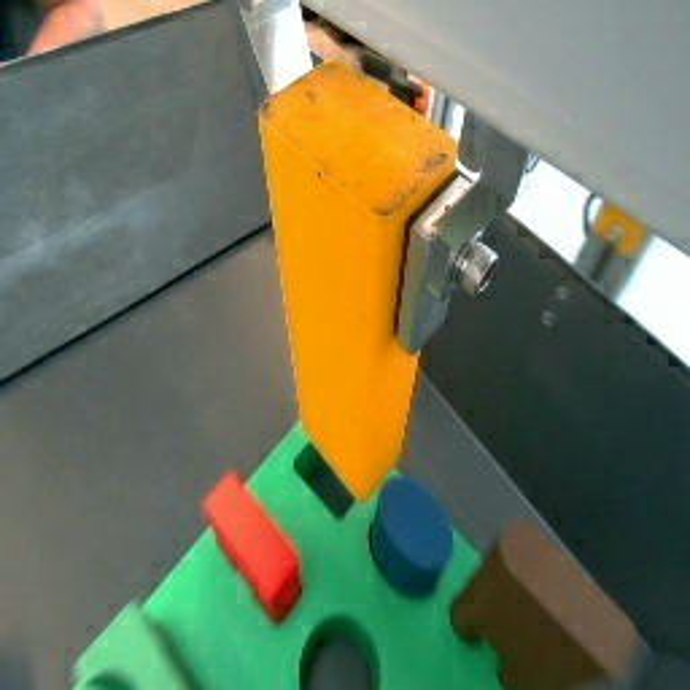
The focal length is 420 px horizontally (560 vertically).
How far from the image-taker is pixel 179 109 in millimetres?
488

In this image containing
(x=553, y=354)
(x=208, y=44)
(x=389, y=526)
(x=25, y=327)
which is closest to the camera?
(x=389, y=526)

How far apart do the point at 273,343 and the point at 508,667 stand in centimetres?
30.1

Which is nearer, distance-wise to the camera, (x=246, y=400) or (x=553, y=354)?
(x=553, y=354)

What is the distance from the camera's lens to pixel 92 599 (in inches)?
12.84

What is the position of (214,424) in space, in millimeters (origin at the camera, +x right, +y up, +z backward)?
(-118, -57, -402)

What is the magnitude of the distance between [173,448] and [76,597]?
11.2 cm

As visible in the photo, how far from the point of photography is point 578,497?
1.121ft

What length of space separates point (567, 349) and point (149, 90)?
0.47m

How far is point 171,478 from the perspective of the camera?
375 mm

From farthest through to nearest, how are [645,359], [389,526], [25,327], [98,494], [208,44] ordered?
[208,44]
[25,327]
[98,494]
[645,359]
[389,526]

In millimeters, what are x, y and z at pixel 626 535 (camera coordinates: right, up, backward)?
(222, -109, -319)

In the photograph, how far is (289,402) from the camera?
0.42 metres

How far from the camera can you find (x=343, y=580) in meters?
0.29

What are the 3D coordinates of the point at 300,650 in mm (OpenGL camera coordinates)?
(-24, -149, -271)

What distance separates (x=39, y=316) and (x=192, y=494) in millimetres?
220

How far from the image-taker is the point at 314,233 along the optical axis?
0.13 m

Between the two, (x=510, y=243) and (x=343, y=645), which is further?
(x=510, y=243)

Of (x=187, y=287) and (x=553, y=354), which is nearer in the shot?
(x=553, y=354)

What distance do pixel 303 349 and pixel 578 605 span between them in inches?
6.15

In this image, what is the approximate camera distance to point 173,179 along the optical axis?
1.588 feet

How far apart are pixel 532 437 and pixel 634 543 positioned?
0.09 metres

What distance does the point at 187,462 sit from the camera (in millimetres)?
383
